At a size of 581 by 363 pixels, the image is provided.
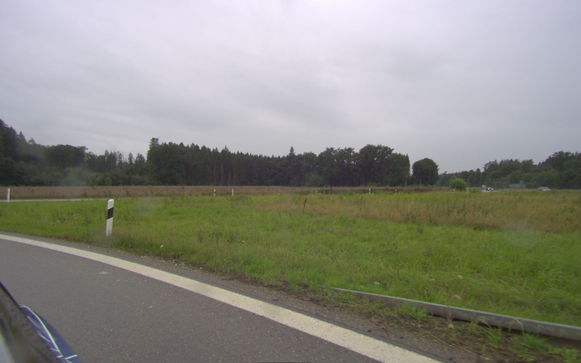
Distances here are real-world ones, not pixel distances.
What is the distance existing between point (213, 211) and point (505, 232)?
33.0 feet

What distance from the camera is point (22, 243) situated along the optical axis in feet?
23.6

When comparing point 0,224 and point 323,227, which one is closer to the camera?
point 323,227

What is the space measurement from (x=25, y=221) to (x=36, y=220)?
348 mm

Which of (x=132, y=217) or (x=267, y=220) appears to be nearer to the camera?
(x=267, y=220)

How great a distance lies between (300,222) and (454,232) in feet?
14.6

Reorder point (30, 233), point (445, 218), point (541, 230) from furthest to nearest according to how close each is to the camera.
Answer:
1. point (445, 218)
2. point (30, 233)
3. point (541, 230)

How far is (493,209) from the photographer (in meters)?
11.2

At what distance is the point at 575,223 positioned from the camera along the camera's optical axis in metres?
8.14

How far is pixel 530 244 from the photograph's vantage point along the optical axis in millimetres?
5828

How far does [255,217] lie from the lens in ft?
37.1

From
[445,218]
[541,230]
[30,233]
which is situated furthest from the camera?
[445,218]

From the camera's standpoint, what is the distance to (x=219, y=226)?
9.92 metres

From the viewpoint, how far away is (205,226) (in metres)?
9.86

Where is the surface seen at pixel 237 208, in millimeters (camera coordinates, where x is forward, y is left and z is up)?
(14380, 2293, -1296)

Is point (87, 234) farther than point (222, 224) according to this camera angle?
No

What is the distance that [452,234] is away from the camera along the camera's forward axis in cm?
747

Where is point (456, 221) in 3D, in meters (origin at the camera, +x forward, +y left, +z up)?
(9.52, -5.38, -1.25)

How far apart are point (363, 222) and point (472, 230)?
304 cm

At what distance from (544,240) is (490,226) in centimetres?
262

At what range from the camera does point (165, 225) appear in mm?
10382

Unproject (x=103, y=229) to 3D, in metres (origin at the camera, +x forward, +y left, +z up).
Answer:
(9.23, 5.59, -1.44)

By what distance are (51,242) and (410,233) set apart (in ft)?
29.8
